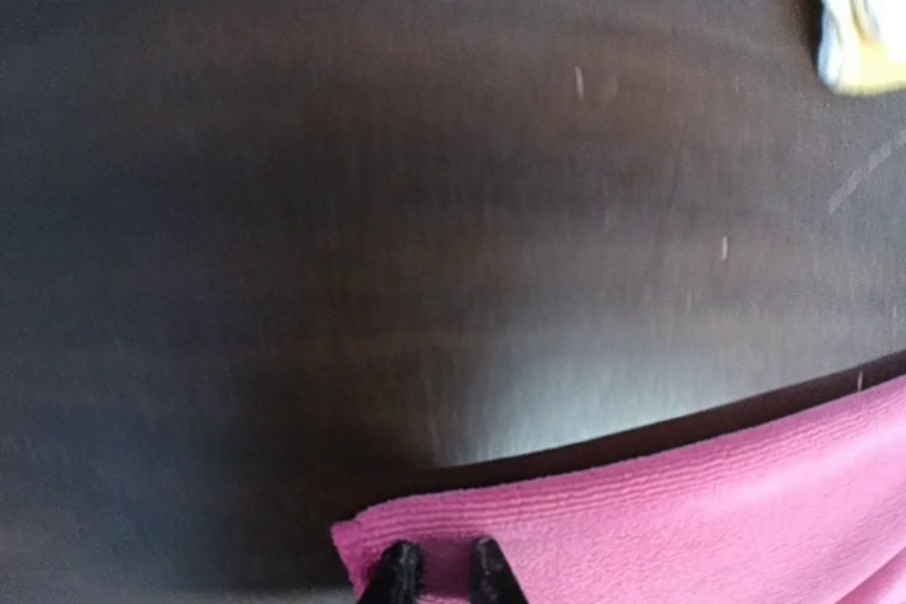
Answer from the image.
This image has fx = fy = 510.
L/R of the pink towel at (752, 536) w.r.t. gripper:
right
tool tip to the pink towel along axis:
7 mm
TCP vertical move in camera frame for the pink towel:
down
